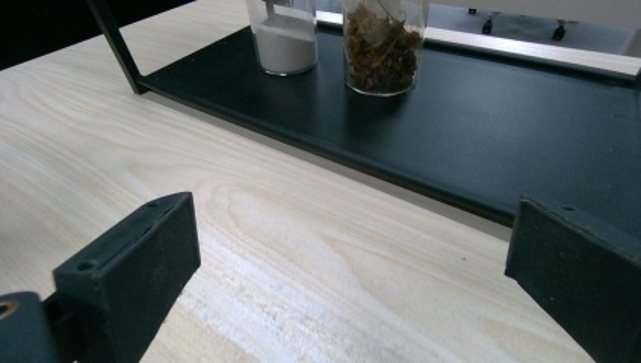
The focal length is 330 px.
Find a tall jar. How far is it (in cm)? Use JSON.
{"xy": [383, 23], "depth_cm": 23.2}
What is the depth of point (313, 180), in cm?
21.6
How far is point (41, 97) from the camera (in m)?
0.320
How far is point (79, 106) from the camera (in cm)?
30.3
